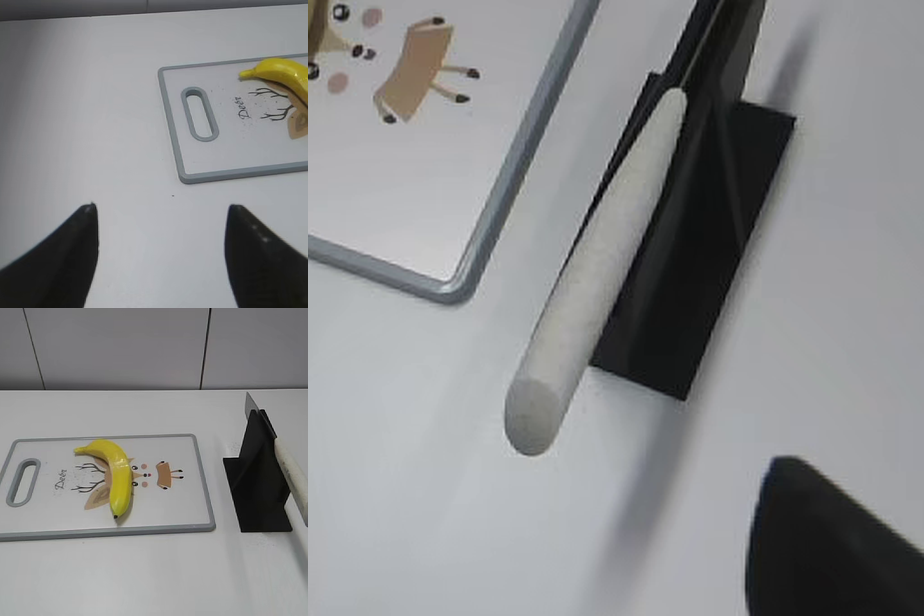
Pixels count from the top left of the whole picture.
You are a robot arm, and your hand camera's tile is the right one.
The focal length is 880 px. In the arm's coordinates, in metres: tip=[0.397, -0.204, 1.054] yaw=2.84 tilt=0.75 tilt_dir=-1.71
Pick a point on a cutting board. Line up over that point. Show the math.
Cutting board: at (477, 225)
Spot straight below the gripper: (610, 602)
Offset right in the picture ≈ -0.057 m
Offset up in the picture ≈ 0.178 m
Picture right, in the arm's axes = (cos(yaw), sin(yaw)) = (cos(2.84), sin(2.84)) = (-0.955, 0.297)
Picture up, in the arm's axes = (-sin(yaw), cos(yaw)) = (-0.297, -0.955)
Move = offset right · picture right + offset up · picture up = -0.057 · (-0.955, 0.297) + 0.178 · (-0.297, -0.955) = (0.002, -0.187) m
New position = tip + move = (0.397, -0.204) + (0.002, -0.187) = (0.399, -0.391) m
Length of the move = √(0.002² + (-0.187)²) = 0.187 m
Lined up already (within 0.02 m)? 0.187 ≥ 0.02, so no
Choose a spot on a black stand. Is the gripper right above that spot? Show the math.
Black stand: at (720, 187)
Spot straight below the gripper: (610, 602)
Offset right in the picture ≈ 0.056 m
Offset up in the picture ≈ 0.165 m
Picture right, in the arm's axes = (cos(yaw), sin(yaw)) = (cos(2.84), sin(2.84)) = (-0.955, 0.297)
Picture up, in the arm's axes = (-sin(yaw), cos(yaw)) = (-0.297, -0.955)
Move = offset right · picture right + offset up · picture up = 0.056 · (-0.955, 0.297) + 0.165 · (-0.297, -0.955) = (-0.102, -0.141) m
New position = tip + move = (0.397, -0.204) + (-0.102, -0.141) = (0.295, -0.345) m
Length of the move = √((-0.102)² + (-0.141)²) = 0.174 m
Lined up (within 0.02 m)? 0.174 ≥ 0.02, so no
